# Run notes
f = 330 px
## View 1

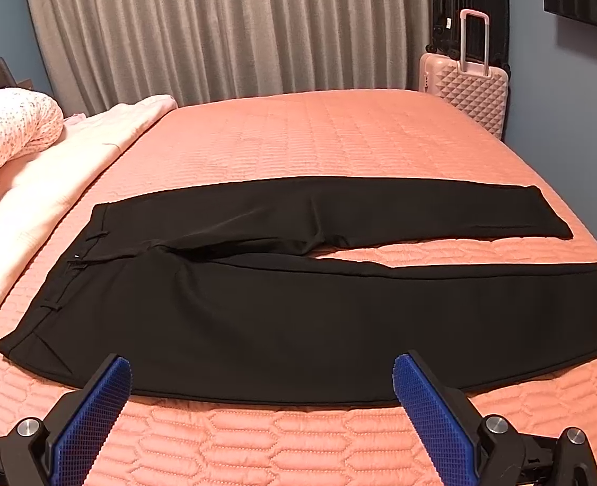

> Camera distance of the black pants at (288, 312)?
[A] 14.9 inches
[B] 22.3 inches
A
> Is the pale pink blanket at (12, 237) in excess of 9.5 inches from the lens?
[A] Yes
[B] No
A
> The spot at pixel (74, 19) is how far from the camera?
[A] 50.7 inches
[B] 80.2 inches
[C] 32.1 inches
A
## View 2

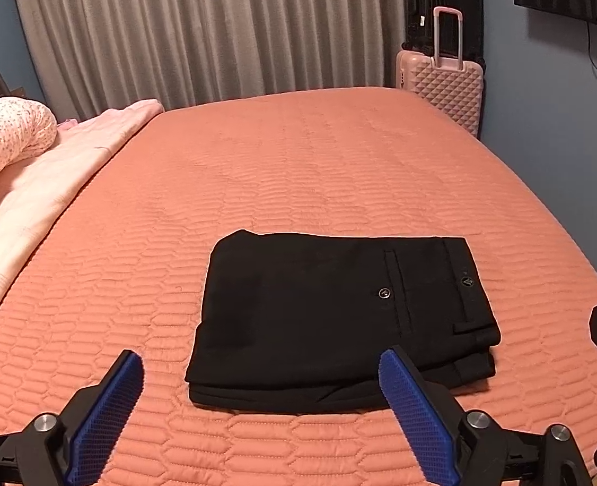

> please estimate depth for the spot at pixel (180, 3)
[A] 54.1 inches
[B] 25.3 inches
A
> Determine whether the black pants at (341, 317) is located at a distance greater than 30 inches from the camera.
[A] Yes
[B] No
B
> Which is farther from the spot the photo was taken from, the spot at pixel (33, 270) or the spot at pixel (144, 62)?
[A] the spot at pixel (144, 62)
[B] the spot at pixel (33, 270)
A
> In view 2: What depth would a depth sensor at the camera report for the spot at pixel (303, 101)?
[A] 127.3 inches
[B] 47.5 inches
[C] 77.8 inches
B
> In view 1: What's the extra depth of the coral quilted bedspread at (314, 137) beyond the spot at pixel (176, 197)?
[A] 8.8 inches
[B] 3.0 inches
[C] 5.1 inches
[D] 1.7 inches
A
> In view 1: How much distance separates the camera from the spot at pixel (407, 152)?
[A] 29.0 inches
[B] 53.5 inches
A
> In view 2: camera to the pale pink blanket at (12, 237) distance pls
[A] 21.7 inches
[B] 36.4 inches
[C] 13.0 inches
A
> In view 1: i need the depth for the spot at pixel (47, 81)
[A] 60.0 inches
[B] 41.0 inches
A
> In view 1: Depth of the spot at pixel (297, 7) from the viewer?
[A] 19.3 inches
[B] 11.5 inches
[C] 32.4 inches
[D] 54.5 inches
D
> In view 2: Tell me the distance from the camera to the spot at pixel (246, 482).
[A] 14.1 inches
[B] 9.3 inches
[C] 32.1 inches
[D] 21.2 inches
B
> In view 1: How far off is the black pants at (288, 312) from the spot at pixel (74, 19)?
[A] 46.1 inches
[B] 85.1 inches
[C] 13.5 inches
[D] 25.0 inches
B
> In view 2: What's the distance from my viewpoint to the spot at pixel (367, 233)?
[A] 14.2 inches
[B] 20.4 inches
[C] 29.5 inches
B
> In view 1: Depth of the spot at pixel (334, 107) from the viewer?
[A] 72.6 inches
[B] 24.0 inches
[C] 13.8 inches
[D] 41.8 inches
D
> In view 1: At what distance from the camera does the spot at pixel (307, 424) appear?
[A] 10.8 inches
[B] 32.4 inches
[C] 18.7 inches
A
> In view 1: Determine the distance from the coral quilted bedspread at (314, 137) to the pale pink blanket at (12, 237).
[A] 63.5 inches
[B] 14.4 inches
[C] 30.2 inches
C
